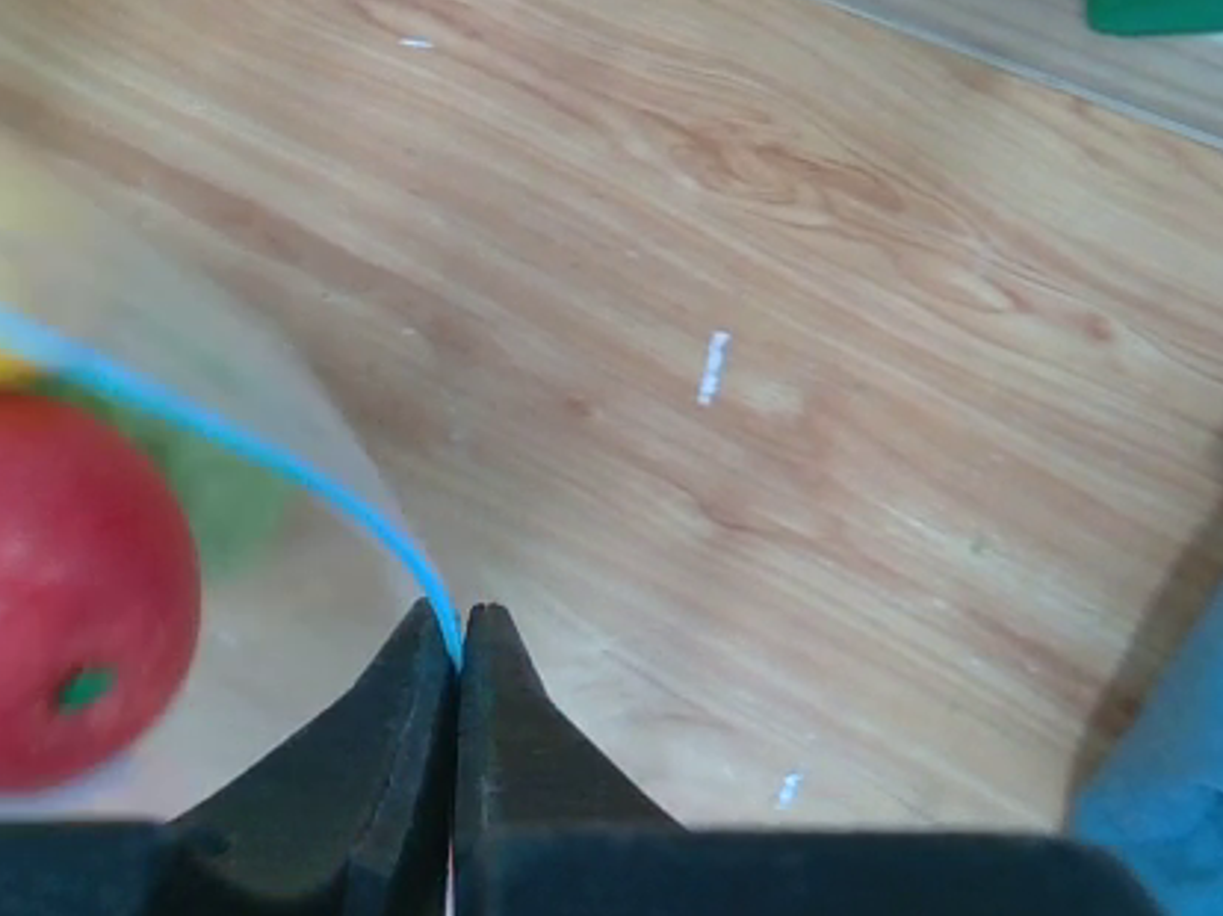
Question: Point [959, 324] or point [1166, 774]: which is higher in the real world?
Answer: point [1166, 774]

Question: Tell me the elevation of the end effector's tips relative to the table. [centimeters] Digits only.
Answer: 23.1

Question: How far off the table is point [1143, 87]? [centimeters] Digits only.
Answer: 1.6

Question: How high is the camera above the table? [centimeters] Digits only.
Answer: 38.2

